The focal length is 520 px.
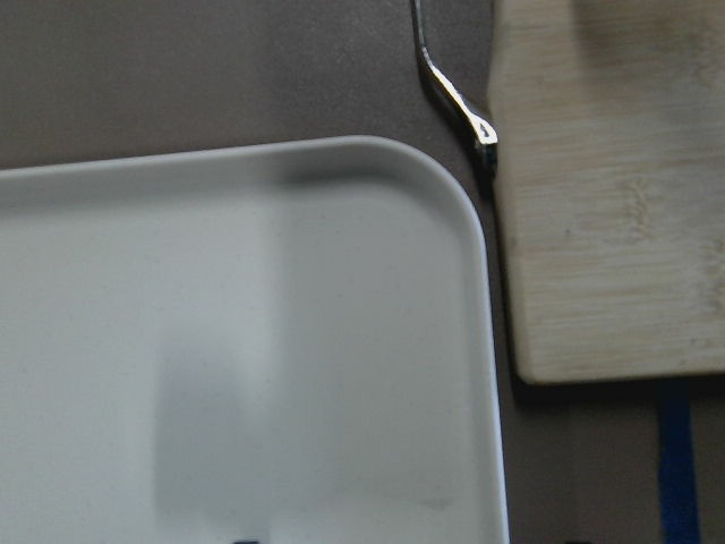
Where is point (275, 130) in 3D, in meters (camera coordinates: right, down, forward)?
(-0.027, -0.042, 0.158)

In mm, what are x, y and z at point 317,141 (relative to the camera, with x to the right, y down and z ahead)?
(-13, -38, 153)

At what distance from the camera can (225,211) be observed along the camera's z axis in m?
0.16

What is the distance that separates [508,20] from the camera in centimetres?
14.0

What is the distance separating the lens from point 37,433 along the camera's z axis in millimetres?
162

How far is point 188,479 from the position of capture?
6.15 inches

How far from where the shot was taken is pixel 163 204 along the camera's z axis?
0.16 m

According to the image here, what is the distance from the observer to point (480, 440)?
5.78 inches

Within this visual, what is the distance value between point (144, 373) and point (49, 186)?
66 mm

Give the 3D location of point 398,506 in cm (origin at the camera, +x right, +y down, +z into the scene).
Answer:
(1.0, 6.7, 15.0)

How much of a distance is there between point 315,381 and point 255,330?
0.077ft

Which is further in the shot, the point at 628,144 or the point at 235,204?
the point at 235,204

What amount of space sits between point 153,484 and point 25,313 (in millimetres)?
67

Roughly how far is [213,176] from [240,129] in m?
0.02

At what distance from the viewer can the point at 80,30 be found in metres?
0.17

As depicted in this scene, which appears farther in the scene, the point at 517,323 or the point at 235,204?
the point at 235,204

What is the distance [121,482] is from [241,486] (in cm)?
3.7

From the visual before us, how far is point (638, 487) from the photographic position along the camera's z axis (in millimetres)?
145

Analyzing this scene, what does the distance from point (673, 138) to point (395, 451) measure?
0.368 ft

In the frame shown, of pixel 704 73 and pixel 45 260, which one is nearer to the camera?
pixel 704 73

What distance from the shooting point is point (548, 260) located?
136 mm
